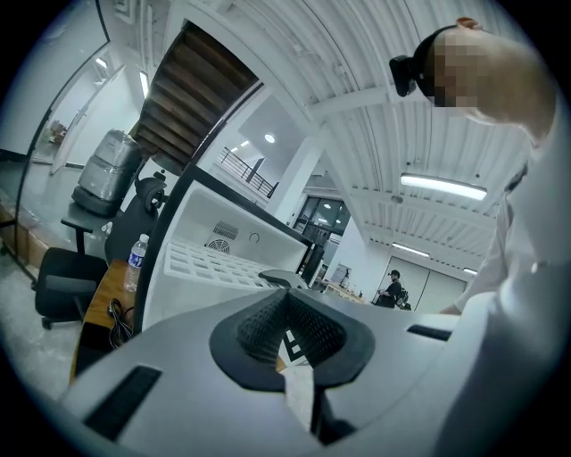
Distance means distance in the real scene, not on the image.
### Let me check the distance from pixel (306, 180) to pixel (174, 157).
243.6 cm.

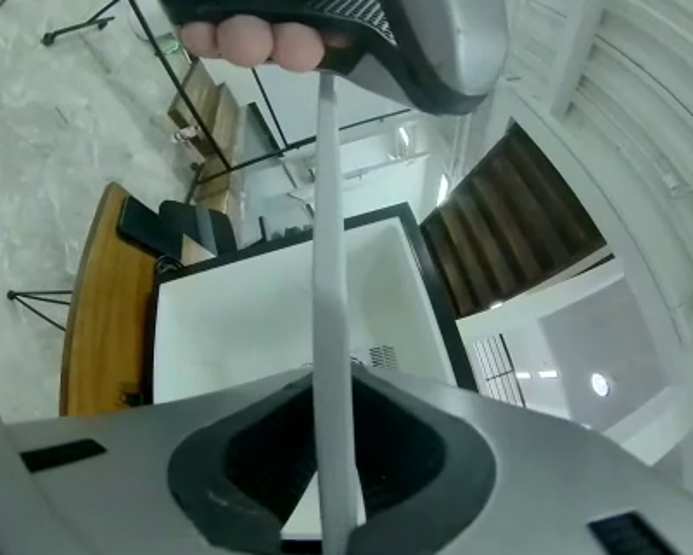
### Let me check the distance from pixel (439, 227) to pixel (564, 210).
142.2 cm.

